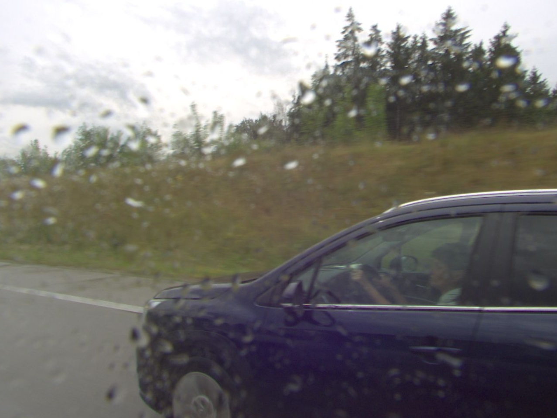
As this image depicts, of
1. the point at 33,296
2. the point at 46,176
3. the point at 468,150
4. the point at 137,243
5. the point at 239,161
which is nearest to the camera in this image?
the point at 33,296

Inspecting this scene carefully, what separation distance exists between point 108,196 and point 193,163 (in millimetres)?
4882

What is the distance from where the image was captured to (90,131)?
32.7 m

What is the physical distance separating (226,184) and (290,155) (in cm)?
325

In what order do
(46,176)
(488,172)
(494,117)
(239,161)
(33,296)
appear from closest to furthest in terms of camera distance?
1. (33,296)
2. (488,172)
3. (239,161)
4. (46,176)
5. (494,117)

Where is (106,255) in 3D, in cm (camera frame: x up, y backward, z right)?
(-179, -1740, -691)

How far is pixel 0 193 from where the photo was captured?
32449 mm

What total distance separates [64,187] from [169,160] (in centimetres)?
843

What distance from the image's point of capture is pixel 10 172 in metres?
39.7

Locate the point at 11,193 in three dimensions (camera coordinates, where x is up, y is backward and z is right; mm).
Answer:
(1080, -31259, -19076)

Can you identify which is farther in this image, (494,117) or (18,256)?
(494,117)

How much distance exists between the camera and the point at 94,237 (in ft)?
64.1

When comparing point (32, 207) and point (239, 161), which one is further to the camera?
point (32, 207)

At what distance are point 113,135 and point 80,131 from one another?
5.11 m

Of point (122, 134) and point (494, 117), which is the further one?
point (494, 117)

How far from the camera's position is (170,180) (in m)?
22.3

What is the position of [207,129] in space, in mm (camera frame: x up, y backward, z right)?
(5129, -29010, -4768)

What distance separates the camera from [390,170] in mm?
15629

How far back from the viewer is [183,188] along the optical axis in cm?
2068

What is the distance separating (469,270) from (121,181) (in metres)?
24.3

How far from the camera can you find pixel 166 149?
109ft

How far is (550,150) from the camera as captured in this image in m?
13.3

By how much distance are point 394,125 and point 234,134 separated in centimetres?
3038
